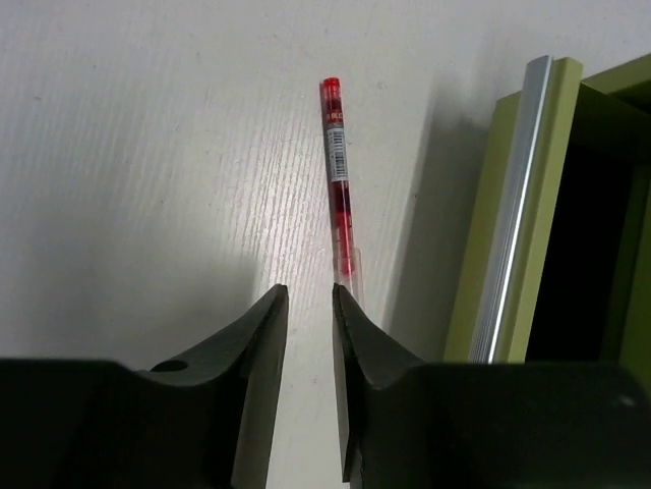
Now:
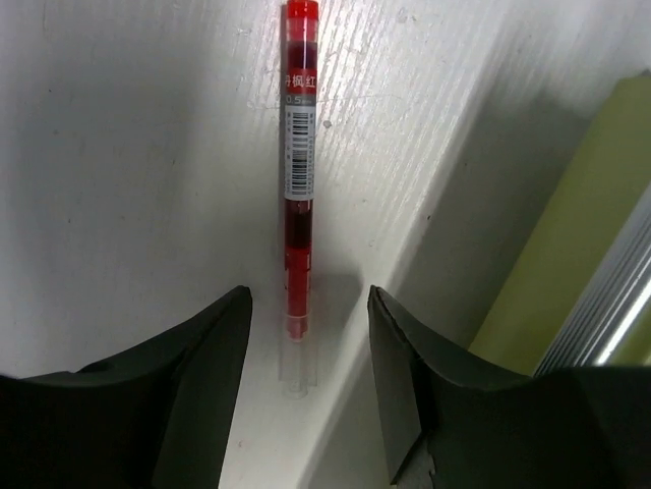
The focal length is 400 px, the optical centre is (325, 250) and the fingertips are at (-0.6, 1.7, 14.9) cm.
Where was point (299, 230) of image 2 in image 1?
[343, 199]
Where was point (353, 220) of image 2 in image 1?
[372, 198]
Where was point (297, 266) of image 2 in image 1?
[344, 224]
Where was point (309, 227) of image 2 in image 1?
[348, 198]
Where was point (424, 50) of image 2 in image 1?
[394, 101]
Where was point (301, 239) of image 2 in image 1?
[344, 206]
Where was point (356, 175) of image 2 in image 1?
[369, 170]
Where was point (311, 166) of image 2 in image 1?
[345, 161]
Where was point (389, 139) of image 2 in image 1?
[383, 148]
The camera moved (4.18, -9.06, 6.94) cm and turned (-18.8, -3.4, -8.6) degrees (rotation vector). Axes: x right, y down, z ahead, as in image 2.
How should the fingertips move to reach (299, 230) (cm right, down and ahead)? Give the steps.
In image 1: (343, 199)
Lens distortion: small
Corrected for the turn = (343, 199) rotated by (18.8, 3.4, 8.6) degrees = (389, 60)
Disparity in y = 60 - 230 = -170 px
Pixels from centre = 60 - 250 = -190 px
Depth = (focal length · move down - pixels from centre · move ahead) / disparity = (400 · (-9.06) - (-190) · 6.94) / (-170) = (-3624 - (-1318.6)) / (-170) = -2305.4 / (-170) = 13.6 cm
Right of the camera = (x - centre x) · depth / focal length = (299 - 325) · 13.6 / 400 = -0.9 cm
Down from the camera = (y - centre y) · depth / focal length = (230 - 250) · 13.6 / 400 = -0.7 cm
From the fingertips = (right, down, depth) - fingertips = (-0.9, -0.7, 13.6) - (-0.6, 1.7, 14.9) = (-0.3, -2.4, -1.3) cm
Between the fingers? no
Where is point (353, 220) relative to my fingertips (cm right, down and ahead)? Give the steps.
In image 1: (372, 198)
Lens distortion: small
Corrected for the turn = (372, 198) rotated by (18.8, 3.4, 8.6) degrees = (421, 63)
Disparity in y = 63 - 220 = -157 px
Pixels from centre = 63 - 250 = -187 px
Depth = (focal length · move down - pixels from centre · move ahead) / disparity = (400 · (-9.06) - (-187) · 6.94) / (-157) = (-3624 - (-1297.78)) / (-157) = -2326.22 / (-157) = 14.8 cm
Right of the camera = (x - centre x) · depth / focal length = (353 - 325) · 14.8 / 400 = 1.0 cm
Down from the camera = (y - centre y) · depth / focal length = (220 - 250) · 14.8 / 400 = -1.1 cm
From the fingertips = (right, down, depth) - fingertips = (1.0, -1.1, 14.8) - (-0.6, 1.7, 14.9) = (1.6, -2.8, -0.1) cm
Between the fingers? no
